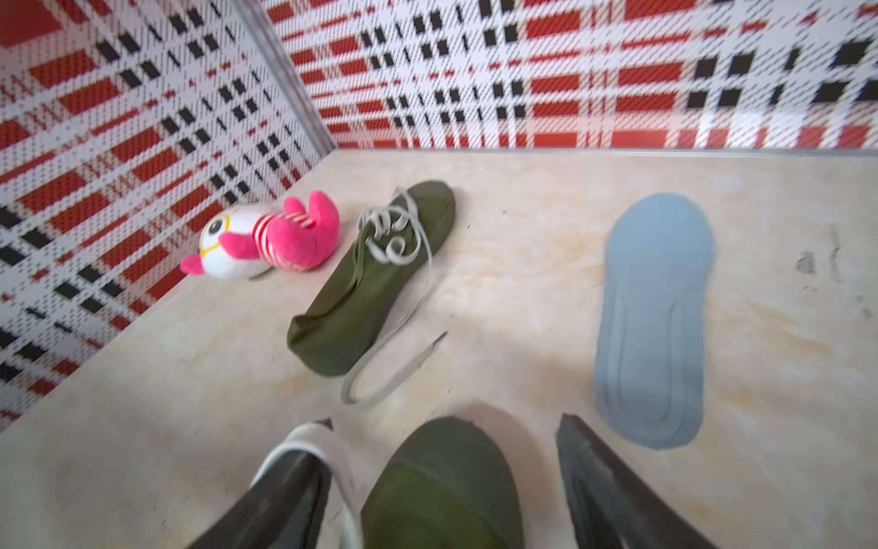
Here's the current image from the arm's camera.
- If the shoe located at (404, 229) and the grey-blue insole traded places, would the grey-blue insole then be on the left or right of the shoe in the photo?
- Left
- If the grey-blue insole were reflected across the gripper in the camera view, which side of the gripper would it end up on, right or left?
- Left
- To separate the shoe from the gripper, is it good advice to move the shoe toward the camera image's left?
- Yes
